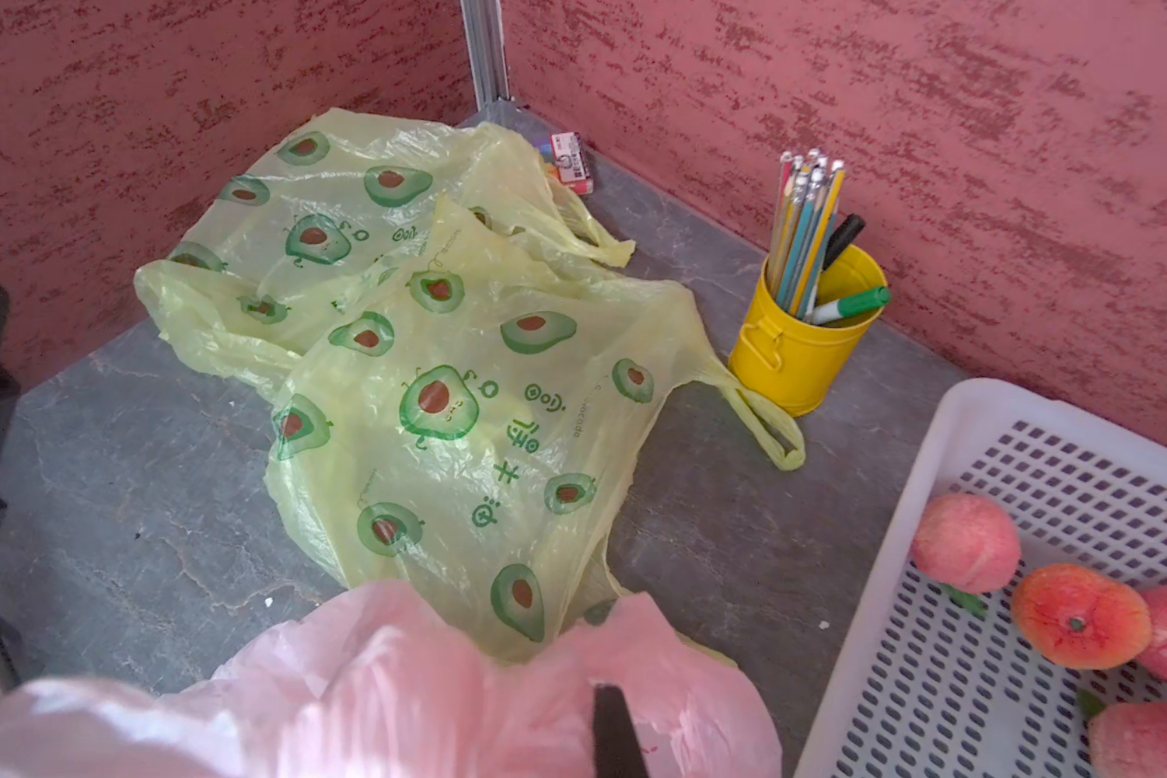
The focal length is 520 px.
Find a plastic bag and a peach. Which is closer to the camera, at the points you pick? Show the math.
Plastic bag: at (304, 225), depth ≈ 54.3 cm
Peach: at (1077, 613), depth ≈ 33.7 cm
Comparison: 33.7 < 54.3
Closer: peach
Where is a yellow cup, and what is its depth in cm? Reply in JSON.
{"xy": [786, 361], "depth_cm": 41.6}
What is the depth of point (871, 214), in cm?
49.1
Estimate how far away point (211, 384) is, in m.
0.50
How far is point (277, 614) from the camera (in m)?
0.40
